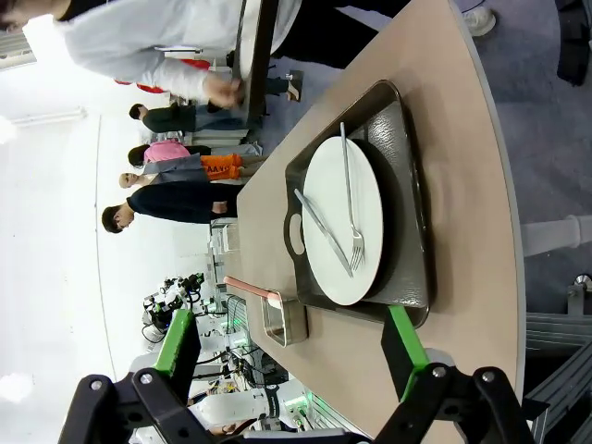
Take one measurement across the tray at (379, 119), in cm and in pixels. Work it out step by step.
Real size ≈ 29.7 cm
Edges: (339, 116), (369, 319)
Apparent size = √((369 - 339)² + (319 - 116)²) = 205 px
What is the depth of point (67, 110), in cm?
441.8
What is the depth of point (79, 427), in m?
0.070
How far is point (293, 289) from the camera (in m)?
0.789
